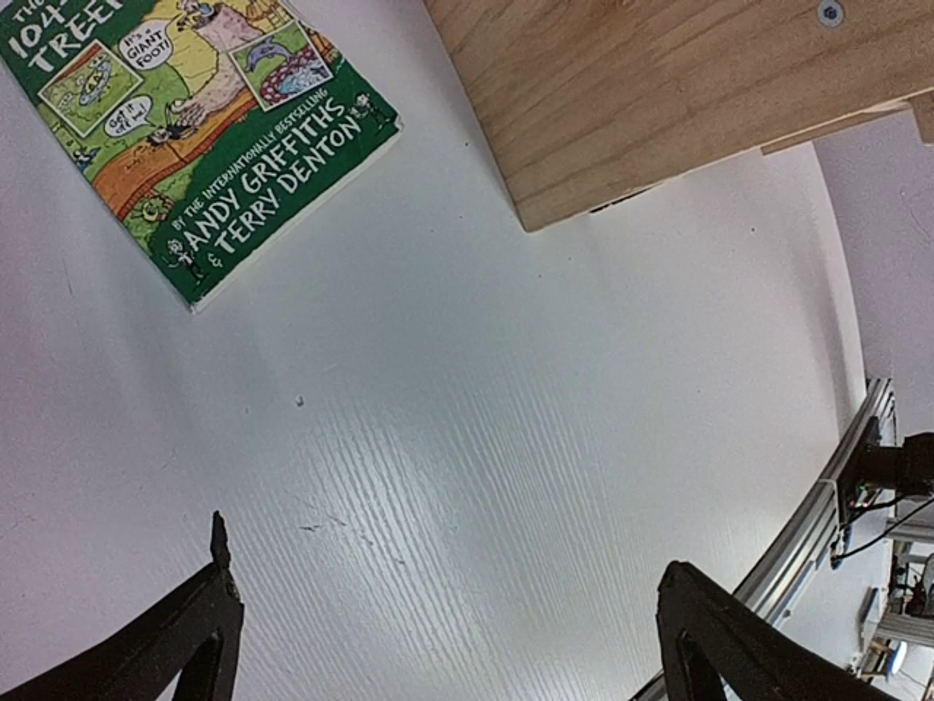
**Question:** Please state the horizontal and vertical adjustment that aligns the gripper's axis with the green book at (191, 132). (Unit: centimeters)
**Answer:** Move 11.7 cm left and 9.2 cm up.

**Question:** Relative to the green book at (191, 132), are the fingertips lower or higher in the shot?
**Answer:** The fingertips are lower in the shot.

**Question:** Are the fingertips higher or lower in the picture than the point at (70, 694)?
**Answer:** The fingertips are higher in the picture.

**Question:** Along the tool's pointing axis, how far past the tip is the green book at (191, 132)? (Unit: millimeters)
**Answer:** I'd say 147 mm.

